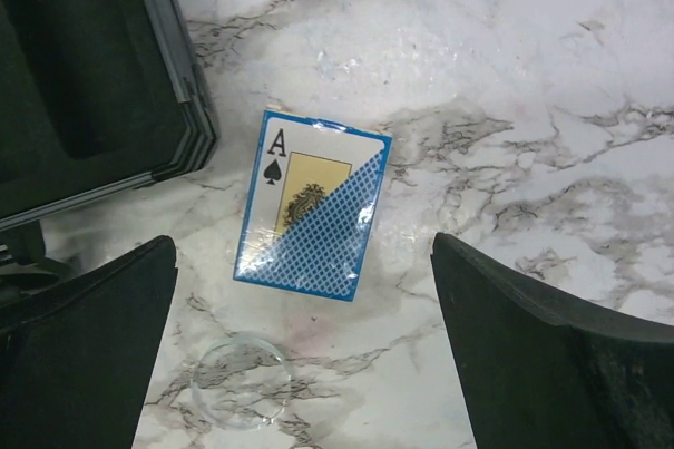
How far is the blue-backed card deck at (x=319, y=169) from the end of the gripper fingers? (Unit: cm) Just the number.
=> 7.7
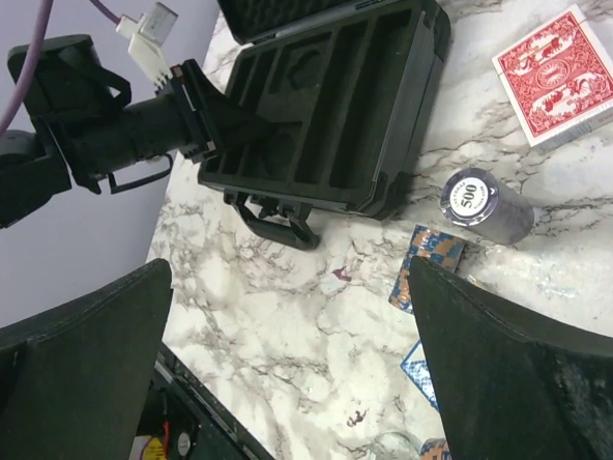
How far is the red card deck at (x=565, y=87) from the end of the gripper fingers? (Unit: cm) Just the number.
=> 25.5
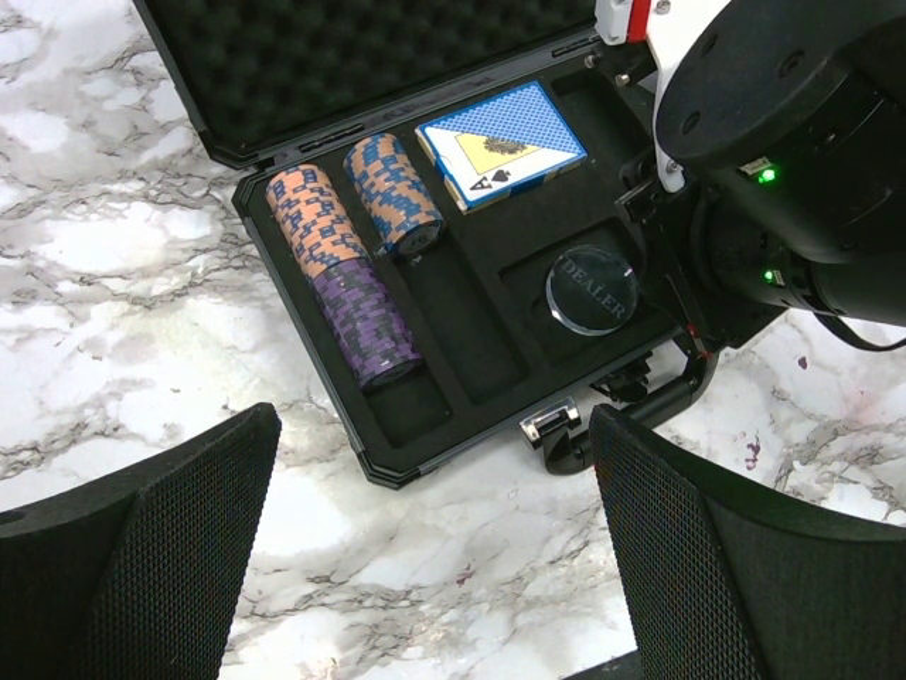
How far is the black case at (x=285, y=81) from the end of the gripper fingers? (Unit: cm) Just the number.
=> 28.4
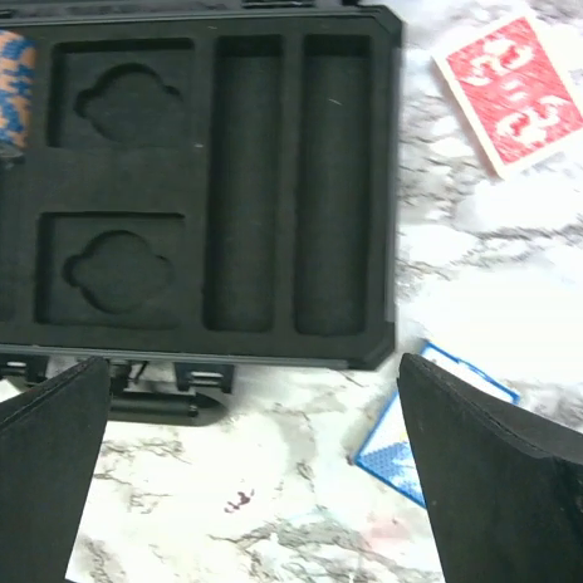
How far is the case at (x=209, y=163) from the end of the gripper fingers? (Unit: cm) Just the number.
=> 17.3
